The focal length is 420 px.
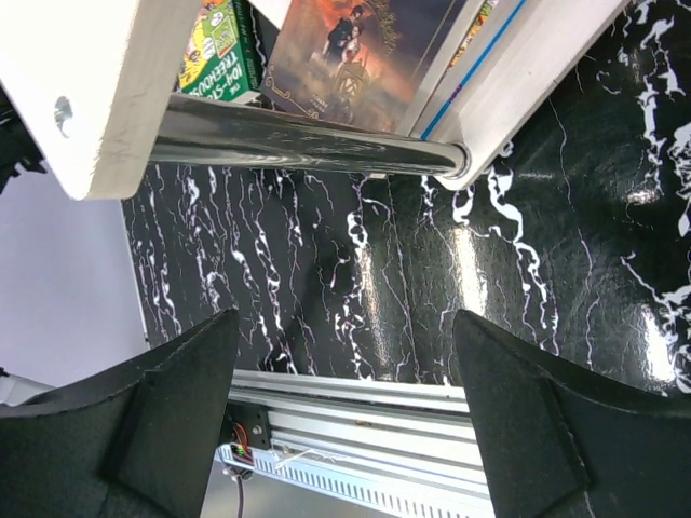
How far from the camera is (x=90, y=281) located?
83.2 centimetres

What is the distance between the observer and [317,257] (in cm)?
53.3

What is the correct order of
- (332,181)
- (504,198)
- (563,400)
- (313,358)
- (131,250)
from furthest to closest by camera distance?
1. (131,250)
2. (313,358)
3. (332,181)
4. (504,198)
5. (563,400)

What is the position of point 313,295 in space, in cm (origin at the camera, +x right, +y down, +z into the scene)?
(-4.7, 4.1, 54.6)

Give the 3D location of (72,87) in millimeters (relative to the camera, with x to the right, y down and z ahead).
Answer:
(-80, -51, 121)

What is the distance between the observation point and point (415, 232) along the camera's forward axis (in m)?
0.448

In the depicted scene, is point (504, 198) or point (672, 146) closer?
point (672, 146)

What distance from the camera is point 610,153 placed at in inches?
13.16

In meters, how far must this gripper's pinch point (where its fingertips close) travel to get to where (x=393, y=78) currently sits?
0.207

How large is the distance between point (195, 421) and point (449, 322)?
1.183 ft

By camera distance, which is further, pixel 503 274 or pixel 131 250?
pixel 131 250

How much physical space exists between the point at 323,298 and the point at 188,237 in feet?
0.960

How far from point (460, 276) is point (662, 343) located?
17.3 centimetres

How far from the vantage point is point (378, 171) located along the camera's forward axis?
257 millimetres

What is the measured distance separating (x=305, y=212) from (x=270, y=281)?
0.119 metres

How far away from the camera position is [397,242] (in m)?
0.462

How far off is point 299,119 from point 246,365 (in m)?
0.526

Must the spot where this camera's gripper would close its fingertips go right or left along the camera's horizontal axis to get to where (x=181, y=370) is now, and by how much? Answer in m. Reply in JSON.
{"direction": "left", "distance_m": 0.038}

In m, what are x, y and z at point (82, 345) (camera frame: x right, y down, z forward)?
(-0.519, 0.160, 0.813)

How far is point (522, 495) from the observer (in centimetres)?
9.2

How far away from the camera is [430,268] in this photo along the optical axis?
44.3cm

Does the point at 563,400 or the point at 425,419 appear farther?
the point at 425,419

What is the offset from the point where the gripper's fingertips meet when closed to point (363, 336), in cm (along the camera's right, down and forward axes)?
(1.8, 6.8, 36.0)

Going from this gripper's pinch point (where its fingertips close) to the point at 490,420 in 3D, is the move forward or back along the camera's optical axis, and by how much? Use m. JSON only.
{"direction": "back", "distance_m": 0.038}

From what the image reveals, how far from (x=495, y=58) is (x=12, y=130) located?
465 millimetres

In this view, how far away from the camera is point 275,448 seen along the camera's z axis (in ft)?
2.093

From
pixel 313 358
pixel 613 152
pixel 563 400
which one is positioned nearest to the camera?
pixel 563 400
